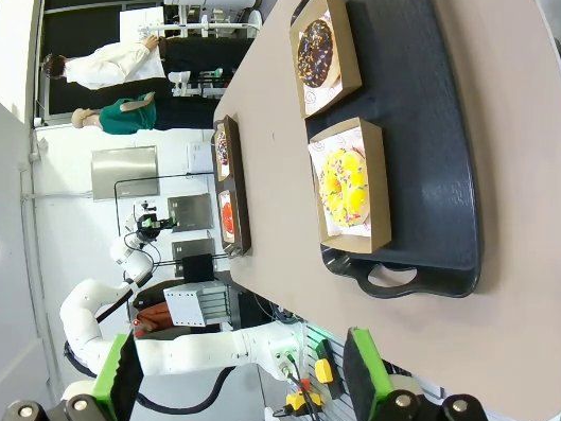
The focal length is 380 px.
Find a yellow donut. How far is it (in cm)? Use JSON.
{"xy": [344, 181], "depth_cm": 42.9}
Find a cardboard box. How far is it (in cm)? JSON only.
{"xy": [325, 1], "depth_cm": 40.0}
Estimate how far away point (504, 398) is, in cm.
24.7
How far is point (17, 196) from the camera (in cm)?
352.4
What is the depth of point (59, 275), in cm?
409.3
